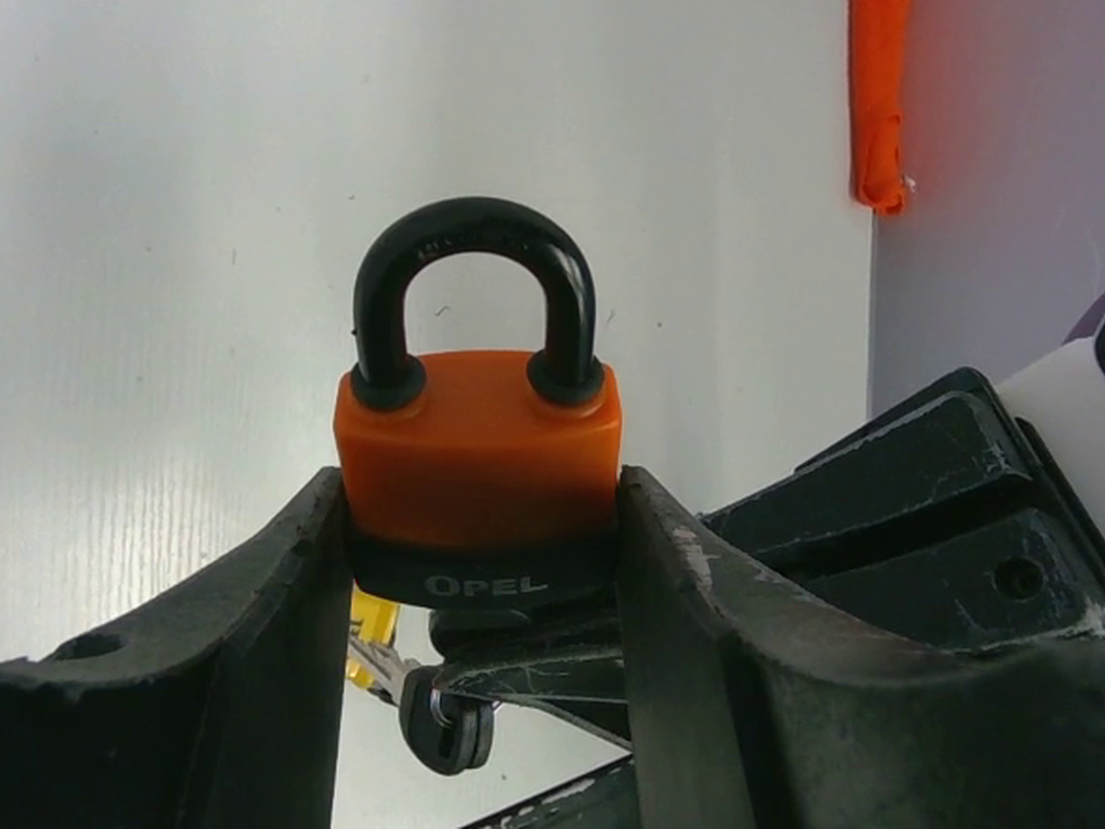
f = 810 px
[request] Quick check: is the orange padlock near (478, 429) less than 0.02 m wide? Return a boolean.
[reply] false
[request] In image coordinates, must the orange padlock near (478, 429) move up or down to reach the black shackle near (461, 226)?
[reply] up
